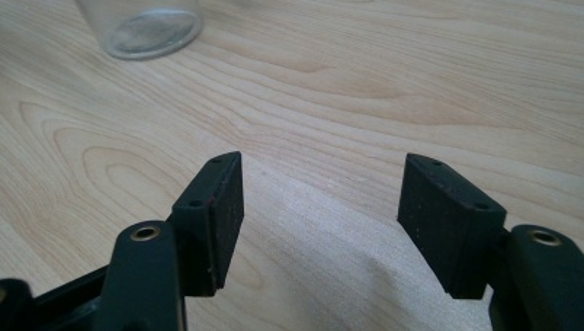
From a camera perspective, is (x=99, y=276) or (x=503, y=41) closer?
(x=99, y=276)

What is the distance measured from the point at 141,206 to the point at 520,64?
8.89 inches

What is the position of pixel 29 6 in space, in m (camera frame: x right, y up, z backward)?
(-0.245, 0.149, -0.297)

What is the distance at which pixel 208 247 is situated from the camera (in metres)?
0.070

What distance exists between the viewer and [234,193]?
9.1 cm

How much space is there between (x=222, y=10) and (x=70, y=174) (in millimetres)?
175

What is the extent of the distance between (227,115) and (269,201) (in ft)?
0.210

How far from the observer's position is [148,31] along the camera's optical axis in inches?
8.20

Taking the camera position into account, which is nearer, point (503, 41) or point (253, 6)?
point (503, 41)

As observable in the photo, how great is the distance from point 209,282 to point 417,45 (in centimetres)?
19.9

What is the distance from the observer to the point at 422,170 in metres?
0.089

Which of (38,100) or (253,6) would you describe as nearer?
(38,100)

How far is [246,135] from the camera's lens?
0.550 ft

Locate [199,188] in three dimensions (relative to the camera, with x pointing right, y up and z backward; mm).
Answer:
(-23, -6, -78)

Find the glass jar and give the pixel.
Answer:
[144, 19]

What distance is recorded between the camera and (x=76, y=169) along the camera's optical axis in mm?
163

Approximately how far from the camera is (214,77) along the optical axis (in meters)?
0.202

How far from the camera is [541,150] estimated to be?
0.147 meters
